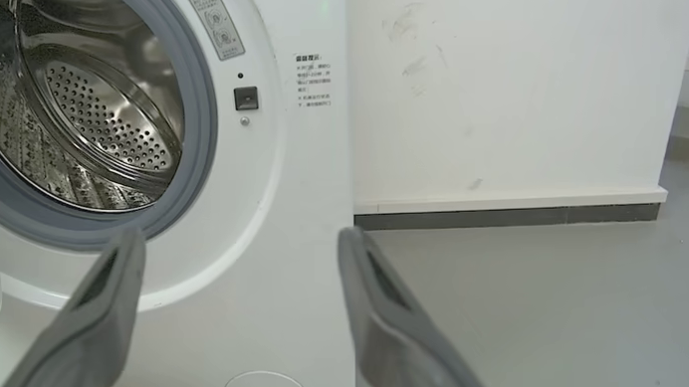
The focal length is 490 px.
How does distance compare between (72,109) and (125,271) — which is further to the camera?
(72,109)

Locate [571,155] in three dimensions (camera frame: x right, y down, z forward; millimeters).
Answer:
(452, -76, 1130)

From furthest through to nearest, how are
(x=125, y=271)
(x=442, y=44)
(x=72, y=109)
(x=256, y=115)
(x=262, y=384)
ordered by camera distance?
(x=442, y=44)
(x=72, y=109)
(x=262, y=384)
(x=256, y=115)
(x=125, y=271)

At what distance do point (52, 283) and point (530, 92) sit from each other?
3.066 feet

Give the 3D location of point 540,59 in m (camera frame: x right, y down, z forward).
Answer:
(0.360, -0.254, 1.041)

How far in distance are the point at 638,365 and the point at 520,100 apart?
1.698 feet

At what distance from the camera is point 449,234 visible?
1168mm

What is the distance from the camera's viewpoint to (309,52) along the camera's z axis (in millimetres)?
430

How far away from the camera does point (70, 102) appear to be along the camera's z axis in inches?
32.40

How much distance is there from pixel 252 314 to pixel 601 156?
2.869ft

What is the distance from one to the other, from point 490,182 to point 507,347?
0.41 metres

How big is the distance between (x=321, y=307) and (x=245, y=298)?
8.5cm

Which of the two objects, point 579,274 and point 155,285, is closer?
point 155,285

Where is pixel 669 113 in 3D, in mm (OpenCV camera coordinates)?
(616, -152, 1098)

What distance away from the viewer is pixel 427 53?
1021 mm

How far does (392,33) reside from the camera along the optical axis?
3.286 ft

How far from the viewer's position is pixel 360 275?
0.09 m

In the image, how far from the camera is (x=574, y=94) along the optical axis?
1.07 metres

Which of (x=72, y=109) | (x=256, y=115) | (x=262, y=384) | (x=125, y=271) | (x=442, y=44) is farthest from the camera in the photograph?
(x=442, y=44)

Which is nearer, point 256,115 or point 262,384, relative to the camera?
point 256,115

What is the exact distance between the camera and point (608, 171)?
1148mm

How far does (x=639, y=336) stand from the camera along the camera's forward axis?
868 mm

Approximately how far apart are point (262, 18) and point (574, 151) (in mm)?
886
